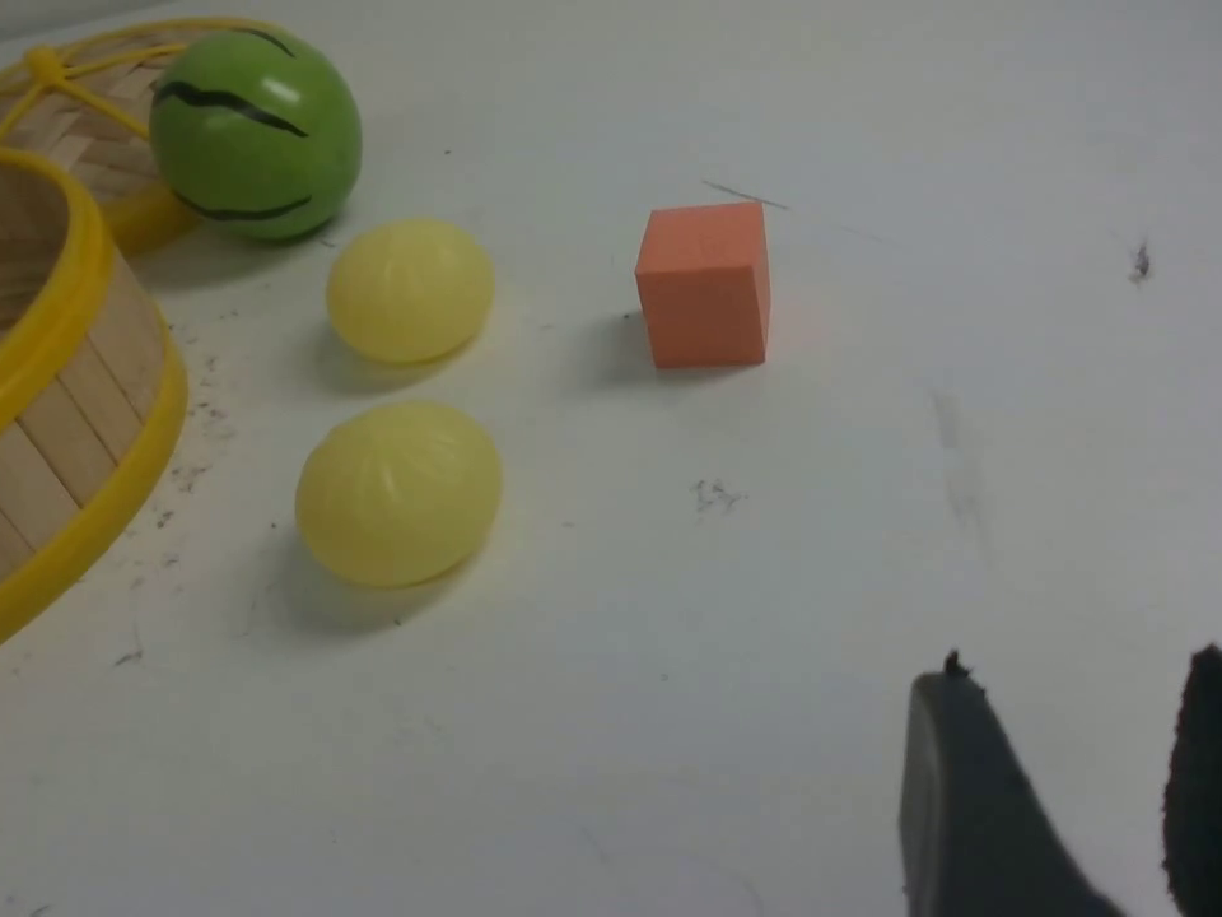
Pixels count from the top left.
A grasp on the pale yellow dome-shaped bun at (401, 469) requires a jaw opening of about 5.4 cm.
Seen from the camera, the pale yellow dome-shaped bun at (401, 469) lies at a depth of 29.0 cm.
